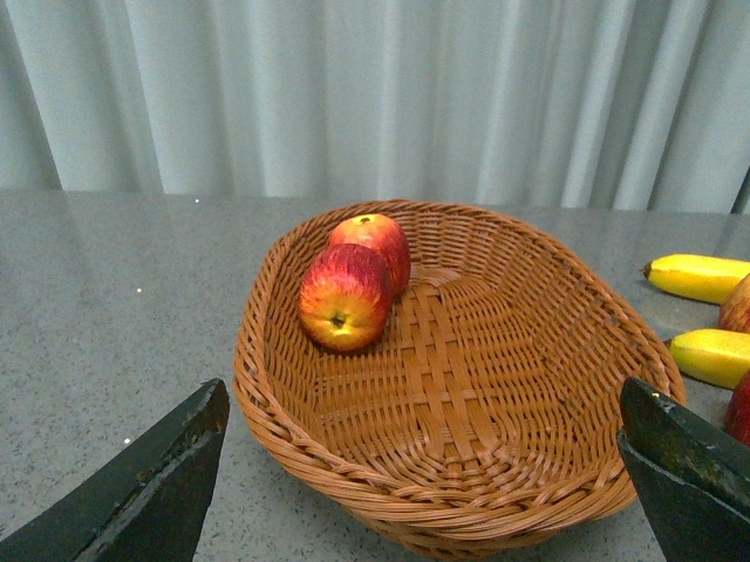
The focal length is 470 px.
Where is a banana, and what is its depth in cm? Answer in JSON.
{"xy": [701, 278], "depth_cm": 42.0}
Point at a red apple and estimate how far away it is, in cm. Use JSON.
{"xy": [345, 292], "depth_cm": 30.2}
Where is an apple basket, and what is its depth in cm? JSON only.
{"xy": [459, 433], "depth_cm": 26.8}
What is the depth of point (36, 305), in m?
0.40
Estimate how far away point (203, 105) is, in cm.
62.4
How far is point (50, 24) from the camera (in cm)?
56.0
